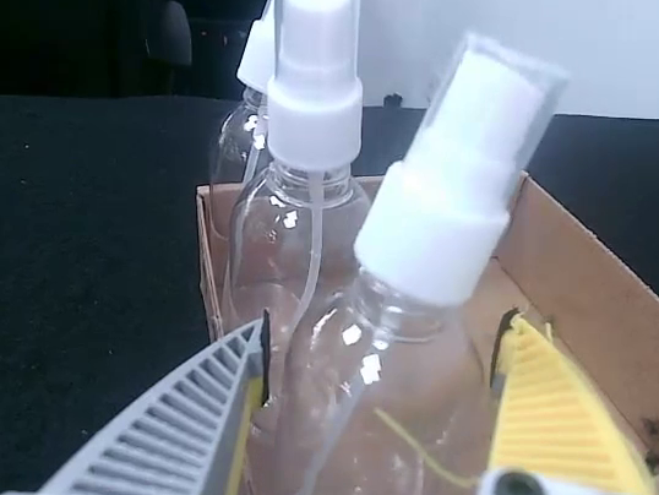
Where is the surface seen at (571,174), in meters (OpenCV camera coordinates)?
(0.179, -0.054, 0.413)

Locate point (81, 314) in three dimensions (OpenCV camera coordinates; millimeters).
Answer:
(-109, 29, 247)

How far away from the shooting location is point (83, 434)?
0.669 feet

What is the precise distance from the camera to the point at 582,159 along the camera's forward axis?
43.3 centimetres

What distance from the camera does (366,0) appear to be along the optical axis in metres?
1.54

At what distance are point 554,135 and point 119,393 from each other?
0.39 m

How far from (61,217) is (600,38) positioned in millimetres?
909

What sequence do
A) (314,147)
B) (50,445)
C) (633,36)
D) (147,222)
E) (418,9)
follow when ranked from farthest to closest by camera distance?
(418,9), (633,36), (147,222), (50,445), (314,147)

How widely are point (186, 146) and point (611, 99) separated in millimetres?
774

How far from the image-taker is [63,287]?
0.26 metres

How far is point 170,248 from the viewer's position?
0.29 m

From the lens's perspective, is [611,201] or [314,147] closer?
[314,147]

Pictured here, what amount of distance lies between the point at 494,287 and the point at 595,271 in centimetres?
6.2

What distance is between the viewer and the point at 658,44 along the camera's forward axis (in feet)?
2.63

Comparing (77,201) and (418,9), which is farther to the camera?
(418,9)

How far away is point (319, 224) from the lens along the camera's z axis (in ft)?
0.50

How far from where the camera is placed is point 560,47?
3.292ft

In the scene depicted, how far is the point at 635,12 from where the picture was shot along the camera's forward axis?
839 millimetres

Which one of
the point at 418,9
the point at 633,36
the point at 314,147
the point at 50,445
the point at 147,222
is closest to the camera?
the point at 314,147

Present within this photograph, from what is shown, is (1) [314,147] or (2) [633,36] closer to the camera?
(1) [314,147]

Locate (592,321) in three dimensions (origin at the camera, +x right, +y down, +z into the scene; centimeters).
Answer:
(11.3, 3.2, 24.2)

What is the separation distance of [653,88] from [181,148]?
74.6 centimetres

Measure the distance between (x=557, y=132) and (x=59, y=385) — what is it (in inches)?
16.29
